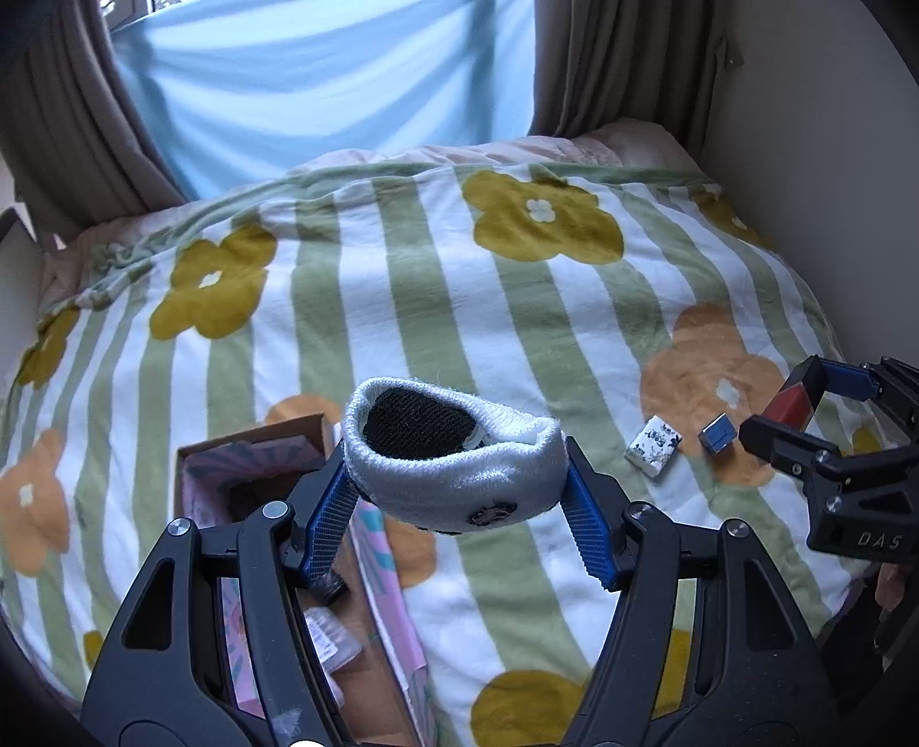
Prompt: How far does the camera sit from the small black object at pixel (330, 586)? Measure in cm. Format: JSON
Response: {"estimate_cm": 25.3}

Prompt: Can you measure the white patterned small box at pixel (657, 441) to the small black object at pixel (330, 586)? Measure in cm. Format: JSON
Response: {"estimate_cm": 36.6}

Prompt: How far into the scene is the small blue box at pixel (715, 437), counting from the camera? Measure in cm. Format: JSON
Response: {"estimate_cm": 32.5}

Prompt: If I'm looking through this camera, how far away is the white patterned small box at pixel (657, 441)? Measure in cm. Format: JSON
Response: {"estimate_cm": 34.2}

